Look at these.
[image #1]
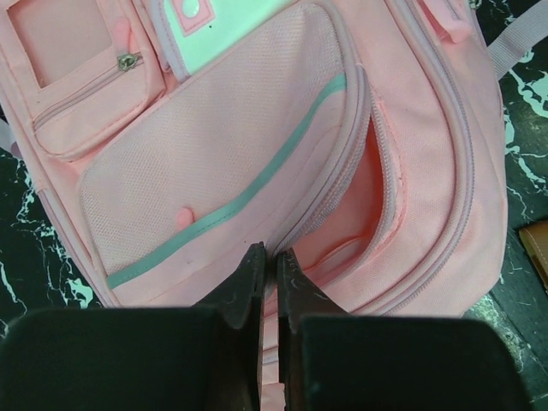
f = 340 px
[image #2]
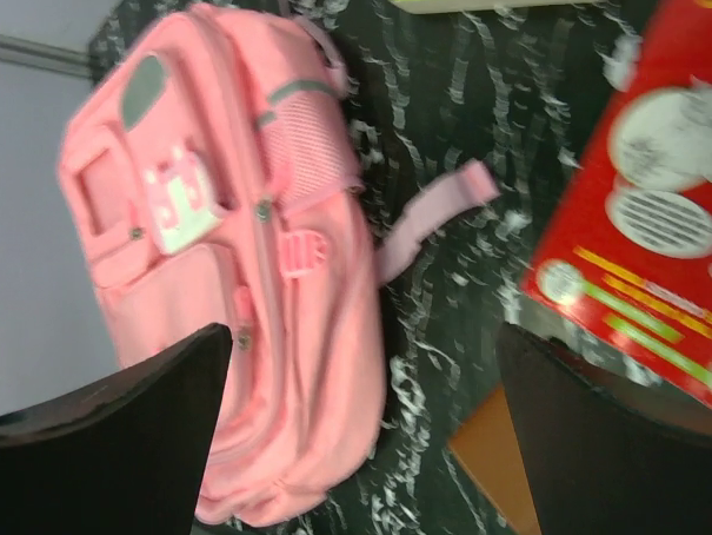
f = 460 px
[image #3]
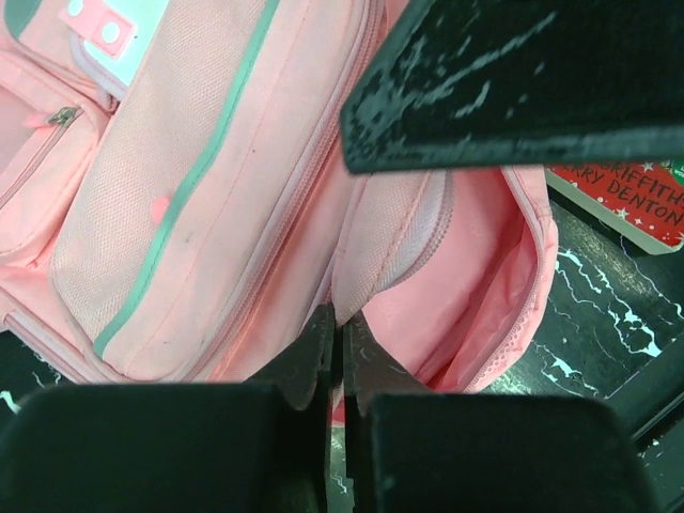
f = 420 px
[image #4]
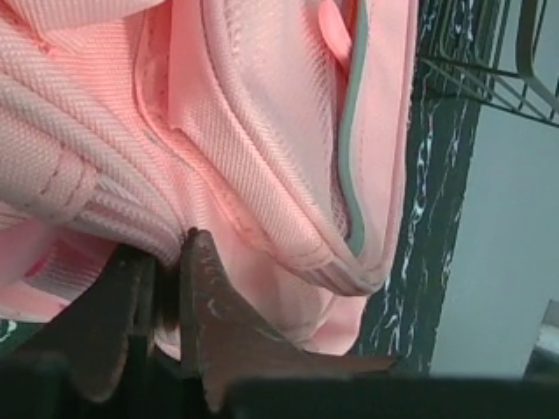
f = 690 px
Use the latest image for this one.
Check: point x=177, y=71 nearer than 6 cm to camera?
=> No.
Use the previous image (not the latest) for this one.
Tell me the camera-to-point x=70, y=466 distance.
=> The depth is 3.1 cm.
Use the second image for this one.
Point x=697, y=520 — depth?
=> 5.9 cm or so.
